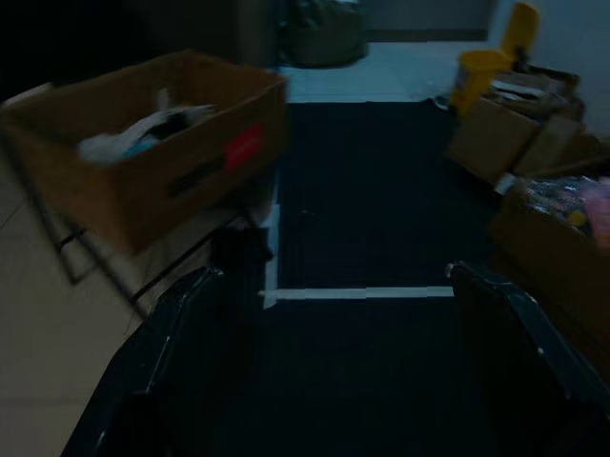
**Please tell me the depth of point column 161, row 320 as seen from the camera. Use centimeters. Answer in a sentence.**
The estimated depth of point column 161, row 320 from the camera is 7.9 cm.

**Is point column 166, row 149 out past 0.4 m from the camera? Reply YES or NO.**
YES

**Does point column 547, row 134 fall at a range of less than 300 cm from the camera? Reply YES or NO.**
YES

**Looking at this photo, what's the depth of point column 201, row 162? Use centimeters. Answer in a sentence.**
From the lens, point column 201, row 162 is about 70.5 cm away.

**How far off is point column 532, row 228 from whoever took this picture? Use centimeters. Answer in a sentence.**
Point column 532, row 228 appears at a camera distance of 93.1 cm.

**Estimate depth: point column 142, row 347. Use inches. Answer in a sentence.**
The z-distance from the camera to point column 142, row 347 is 2.8 in.

